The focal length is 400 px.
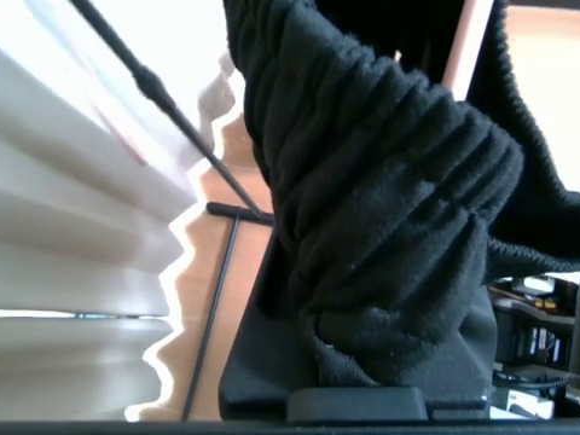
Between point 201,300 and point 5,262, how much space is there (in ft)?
2.170

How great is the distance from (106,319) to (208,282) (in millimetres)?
385

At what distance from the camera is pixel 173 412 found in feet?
4.145

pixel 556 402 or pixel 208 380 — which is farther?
pixel 208 380

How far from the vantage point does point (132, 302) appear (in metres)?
1.157

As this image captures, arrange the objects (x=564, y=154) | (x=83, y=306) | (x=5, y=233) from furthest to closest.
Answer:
(x=564, y=154) → (x=83, y=306) → (x=5, y=233)

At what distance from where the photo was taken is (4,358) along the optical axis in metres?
0.773

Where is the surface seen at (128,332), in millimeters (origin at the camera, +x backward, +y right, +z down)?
(-1141, -461, 330)

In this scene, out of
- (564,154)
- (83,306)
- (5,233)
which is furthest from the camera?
(564,154)

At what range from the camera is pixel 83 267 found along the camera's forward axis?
0.986m

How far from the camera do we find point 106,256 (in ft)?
3.490

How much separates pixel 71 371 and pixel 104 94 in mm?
664

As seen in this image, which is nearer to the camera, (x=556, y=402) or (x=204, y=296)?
(x=556, y=402)

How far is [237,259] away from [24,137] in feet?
2.446

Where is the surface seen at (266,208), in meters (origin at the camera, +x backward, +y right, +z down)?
(-1.376, -0.082, -0.032)

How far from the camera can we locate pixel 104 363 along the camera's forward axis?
3.573 ft

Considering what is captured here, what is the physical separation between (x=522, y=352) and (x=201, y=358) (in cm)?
92.7

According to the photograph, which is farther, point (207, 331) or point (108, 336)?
point (207, 331)

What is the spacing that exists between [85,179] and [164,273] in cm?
49.5

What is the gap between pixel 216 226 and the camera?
140.9cm

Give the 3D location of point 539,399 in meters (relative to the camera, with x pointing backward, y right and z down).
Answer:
(-0.879, 0.565, 0.412)

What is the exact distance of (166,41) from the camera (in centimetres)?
107.1

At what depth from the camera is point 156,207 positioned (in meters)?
1.243
